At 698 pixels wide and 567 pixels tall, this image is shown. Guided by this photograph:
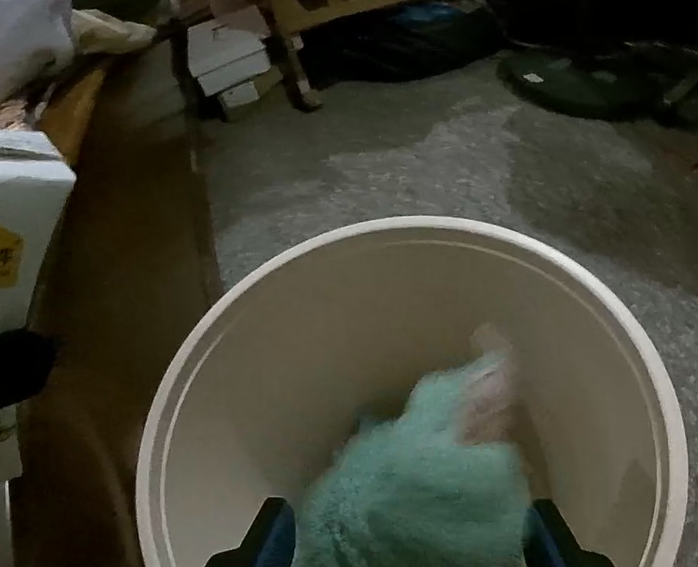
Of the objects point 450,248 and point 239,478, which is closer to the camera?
point 450,248

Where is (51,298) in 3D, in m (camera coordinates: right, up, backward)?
(-0.162, 0.001, -0.224)

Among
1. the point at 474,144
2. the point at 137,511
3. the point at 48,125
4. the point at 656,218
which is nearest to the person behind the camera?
the point at 137,511

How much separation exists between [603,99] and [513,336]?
2.586 ft

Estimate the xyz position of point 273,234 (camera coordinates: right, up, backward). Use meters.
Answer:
(-0.133, 0.089, -0.834)

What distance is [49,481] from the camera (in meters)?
0.158

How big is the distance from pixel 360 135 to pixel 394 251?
73.3 cm

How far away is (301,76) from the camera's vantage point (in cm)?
100.3

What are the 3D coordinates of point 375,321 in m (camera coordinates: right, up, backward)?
(0.017, -0.025, -0.312)

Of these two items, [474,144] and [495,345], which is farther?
[474,144]

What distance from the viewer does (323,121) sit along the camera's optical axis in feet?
3.310

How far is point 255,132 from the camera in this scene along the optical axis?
1048 mm

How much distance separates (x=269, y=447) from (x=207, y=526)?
3.59 inches

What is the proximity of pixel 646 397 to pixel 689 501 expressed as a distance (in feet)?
1.330

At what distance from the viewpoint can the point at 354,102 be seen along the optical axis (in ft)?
3.381

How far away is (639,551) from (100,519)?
243mm

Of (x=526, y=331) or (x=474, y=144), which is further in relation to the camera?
(x=474, y=144)

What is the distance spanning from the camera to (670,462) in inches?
6.06

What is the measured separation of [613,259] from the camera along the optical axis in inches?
25.04

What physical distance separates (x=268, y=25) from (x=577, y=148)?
73.9 cm

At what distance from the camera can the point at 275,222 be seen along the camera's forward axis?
851 mm

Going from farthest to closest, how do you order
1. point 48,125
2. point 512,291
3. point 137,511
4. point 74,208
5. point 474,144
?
point 474,144
point 48,125
point 74,208
point 512,291
point 137,511

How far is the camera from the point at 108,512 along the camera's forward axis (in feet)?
0.618
